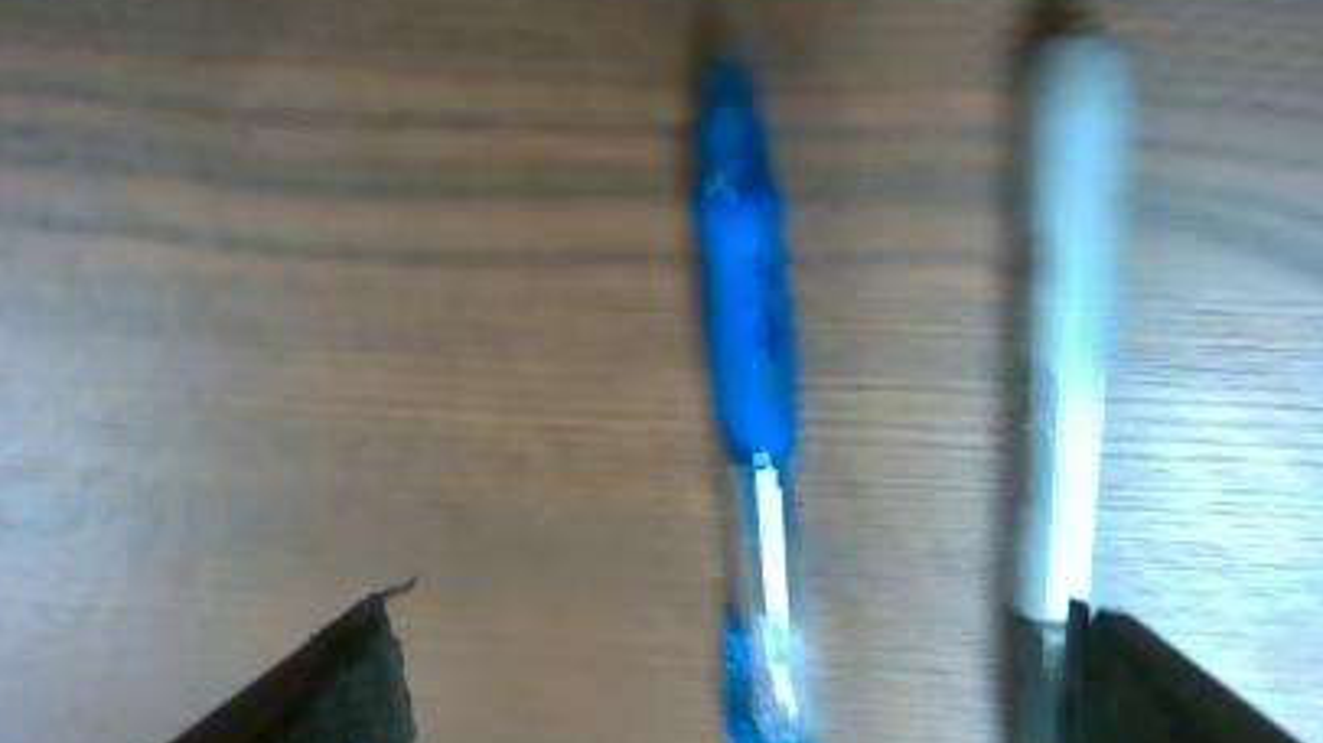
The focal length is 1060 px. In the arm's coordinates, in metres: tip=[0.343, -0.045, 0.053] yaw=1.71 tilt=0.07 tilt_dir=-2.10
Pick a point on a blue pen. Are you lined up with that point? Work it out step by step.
Blue pen: pixel (747, 320)
Spot straight below the gripper: (767, 373)
Offset right in the image ≈ -0.003 m
Offset up in the image ≈ 0.007 m
Image right, in the arm's axes = (cos(yaw), sin(yaw)) = (cos(1.71), sin(1.71)) = (-0.139, 0.990)
Image up, in the arm's axes = (-sin(yaw), cos(yaw)) = (-0.990, -0.139)
Move = offset right · image right + offset up · image up = -0.003 · (-0.139, 0.990) + 0.007 · (-0.990, -0.139) = (-0.007, -0.004) m
Target = tip + move = (0.343, -0.045) + (-0.007, -0.004) = (0.336, -0.049) m
Length of the move = √((-0.007)² + (-0.004)²) = 0.008 m
Lined up (within 0.02 m)? 0.008 < 0.02, so yes
